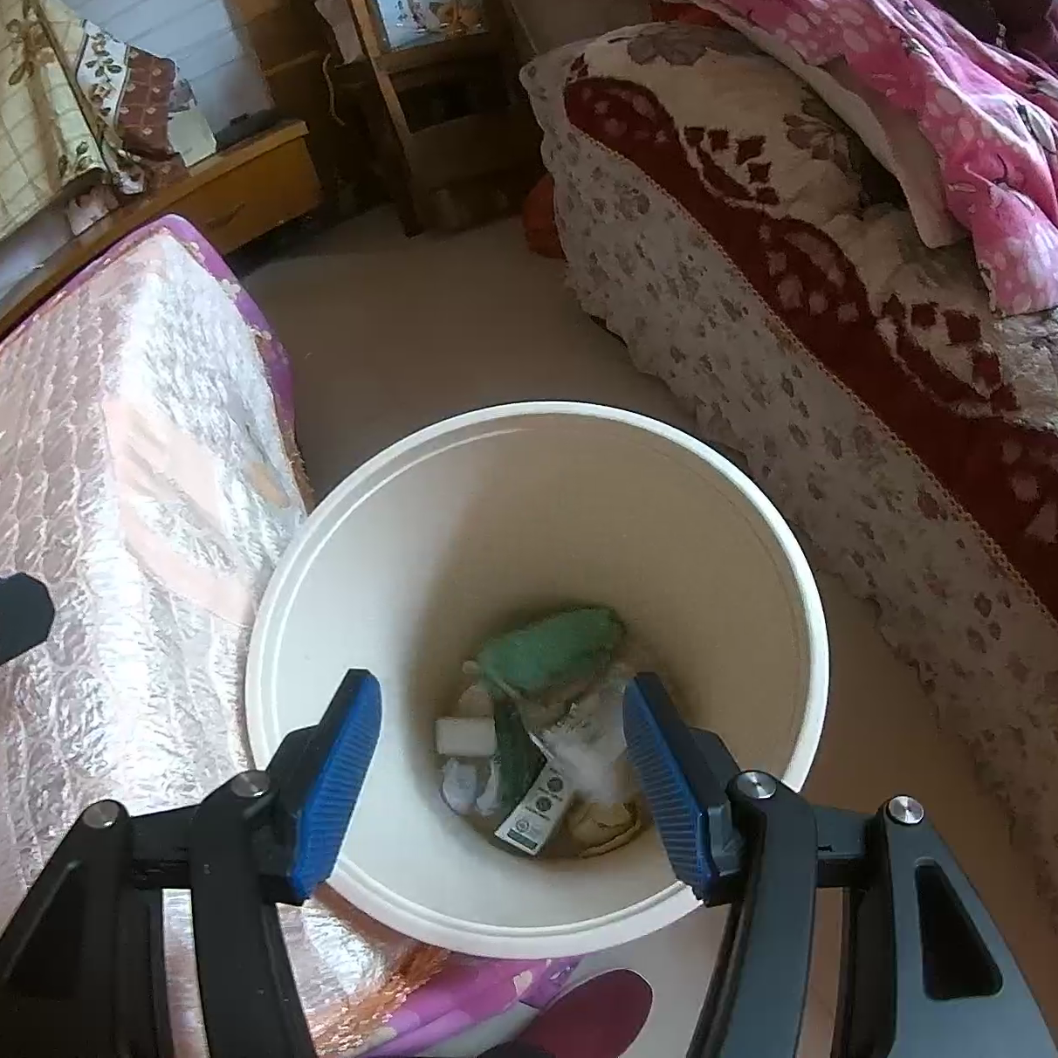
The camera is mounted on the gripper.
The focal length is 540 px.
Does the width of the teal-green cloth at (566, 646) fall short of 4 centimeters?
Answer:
No
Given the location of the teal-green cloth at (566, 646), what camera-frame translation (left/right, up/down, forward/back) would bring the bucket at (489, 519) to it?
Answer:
Right by 6.0 centimeters, down by 9.6 centimeters, forward by 6.8 centimeters
